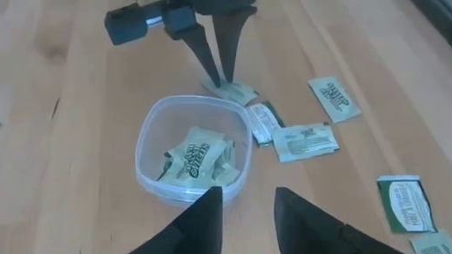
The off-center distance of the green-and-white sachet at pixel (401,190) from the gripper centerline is 149 mm right.
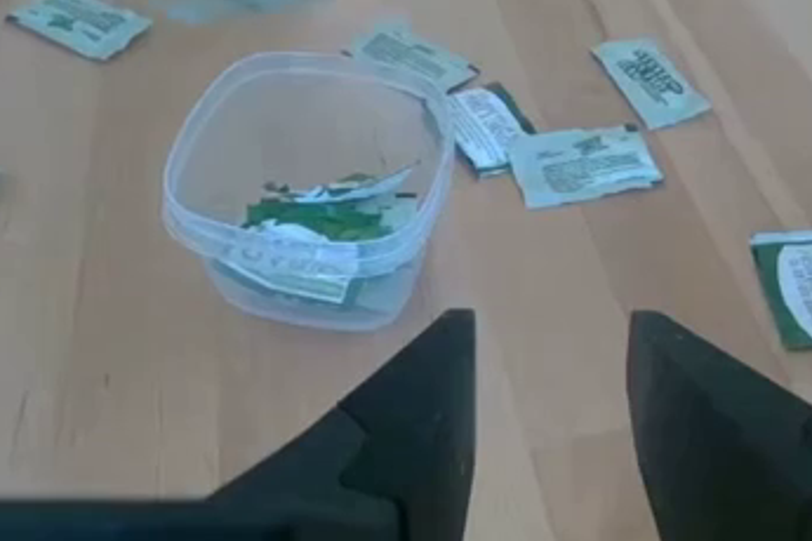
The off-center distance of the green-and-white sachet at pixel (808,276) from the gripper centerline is 112 mm right.
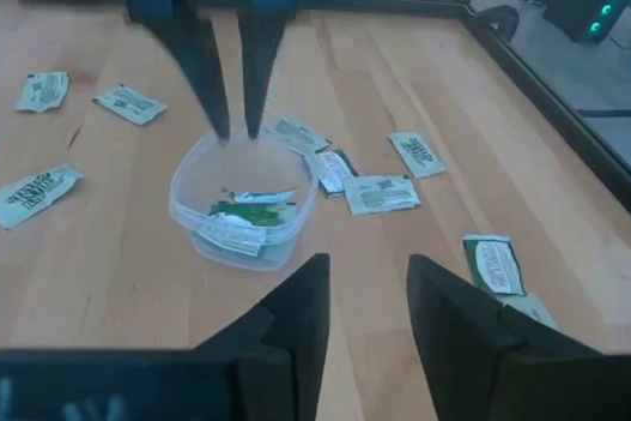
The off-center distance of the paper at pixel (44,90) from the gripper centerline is 278 mm left.
